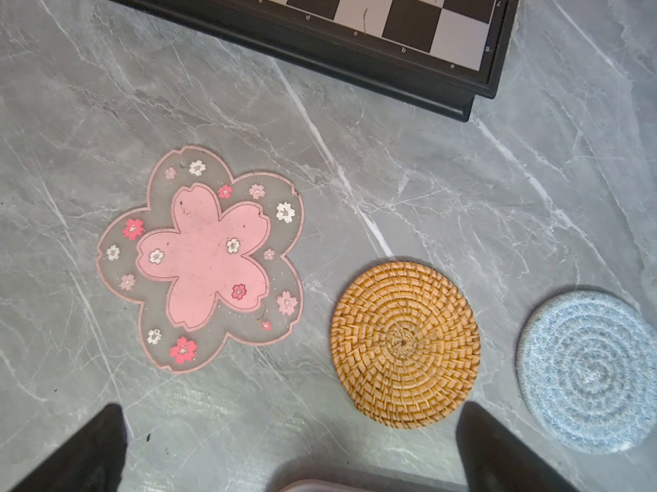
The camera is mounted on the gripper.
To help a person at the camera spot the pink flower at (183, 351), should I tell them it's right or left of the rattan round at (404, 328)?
Left
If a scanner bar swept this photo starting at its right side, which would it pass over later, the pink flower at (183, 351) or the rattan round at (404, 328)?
The pink flower
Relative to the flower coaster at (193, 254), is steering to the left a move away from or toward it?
Toward
